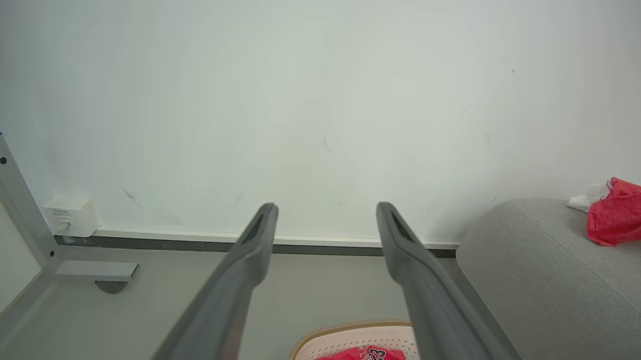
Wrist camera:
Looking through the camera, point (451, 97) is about twenty-three inches away.
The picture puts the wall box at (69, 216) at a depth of twenty-two inches.
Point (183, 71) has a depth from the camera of nineteen inches.
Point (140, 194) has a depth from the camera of twenty-four inches.
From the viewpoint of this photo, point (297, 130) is twenty-three inches away.
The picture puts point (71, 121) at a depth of twenty inches.
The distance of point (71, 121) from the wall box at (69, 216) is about nine inches.
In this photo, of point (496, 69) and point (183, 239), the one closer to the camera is point (496, 69).
